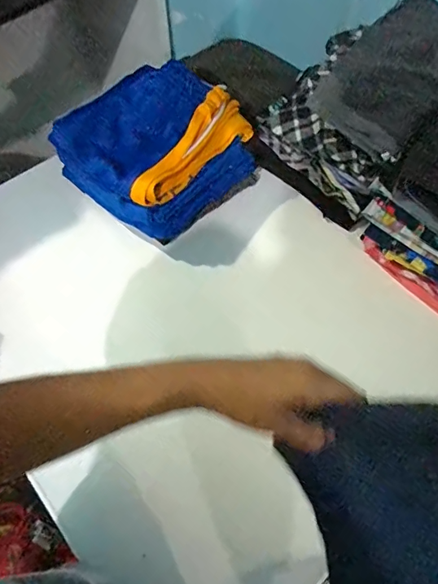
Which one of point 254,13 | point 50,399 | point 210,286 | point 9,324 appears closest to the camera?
point 50,399

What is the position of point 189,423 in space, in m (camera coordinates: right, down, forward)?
(-0.038, 0.167, 0.576)

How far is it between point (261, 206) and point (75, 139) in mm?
333

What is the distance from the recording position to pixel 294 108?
733 mm

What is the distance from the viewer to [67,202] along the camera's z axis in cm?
84.0

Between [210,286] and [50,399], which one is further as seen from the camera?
[210,286]

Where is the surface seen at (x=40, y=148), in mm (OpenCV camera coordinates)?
(-470, -378, 1193)

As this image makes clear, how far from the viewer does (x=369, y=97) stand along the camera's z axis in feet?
1.930

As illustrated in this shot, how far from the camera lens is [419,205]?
597mm

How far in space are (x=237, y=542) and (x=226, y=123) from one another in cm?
58.1

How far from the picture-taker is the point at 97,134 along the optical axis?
687mm

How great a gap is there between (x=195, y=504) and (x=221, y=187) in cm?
47.1

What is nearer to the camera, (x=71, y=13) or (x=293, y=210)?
(x=293, y=210)

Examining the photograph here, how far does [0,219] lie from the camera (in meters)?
0.801

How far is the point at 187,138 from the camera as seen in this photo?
27.13 inches

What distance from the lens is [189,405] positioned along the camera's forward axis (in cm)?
34.5

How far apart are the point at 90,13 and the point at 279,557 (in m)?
0.981

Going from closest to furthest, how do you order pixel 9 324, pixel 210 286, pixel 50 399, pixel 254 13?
1. pixel 50 399
2. pixel 9 324
3. pixel 210 286
4. pixel 254 13

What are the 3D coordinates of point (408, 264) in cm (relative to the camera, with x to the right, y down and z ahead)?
(27.3, -4.0, 65.5)

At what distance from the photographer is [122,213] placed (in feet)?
2.217

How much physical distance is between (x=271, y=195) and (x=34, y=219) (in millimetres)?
432

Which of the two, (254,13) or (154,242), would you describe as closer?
(154,242)

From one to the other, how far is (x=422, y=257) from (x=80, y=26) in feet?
2.590
